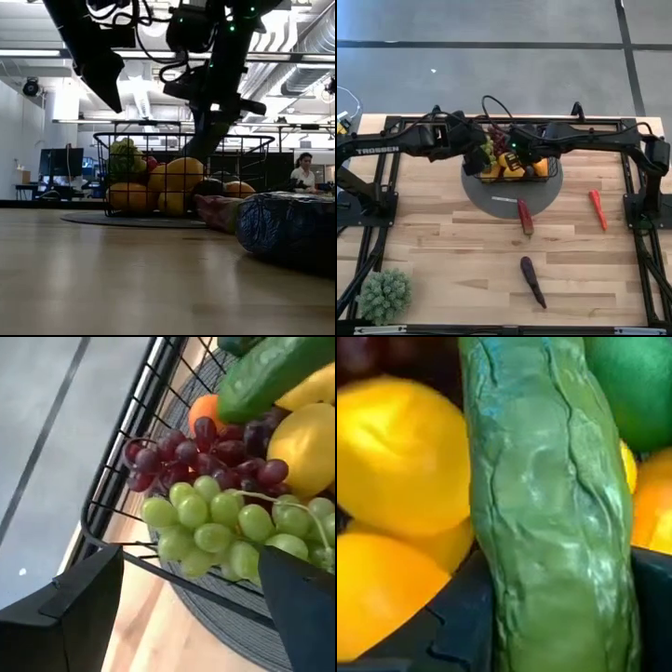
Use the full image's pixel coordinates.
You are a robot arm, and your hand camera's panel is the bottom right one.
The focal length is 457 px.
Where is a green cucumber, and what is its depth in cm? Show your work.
Pixel: (537, 446)
Opposite edges: (471, 511), (630, 498)
Size in pixels = sqrt((630 - 471)^2 + (511 - 498)^2) = 160 px
Real size: about 3.2 cm
Distance = focal length * real size / size in pixels = 457 * 3.2 / 160 = 9.1 cm
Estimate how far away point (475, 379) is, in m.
0.10
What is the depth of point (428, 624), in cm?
6.7
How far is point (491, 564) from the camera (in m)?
0.08
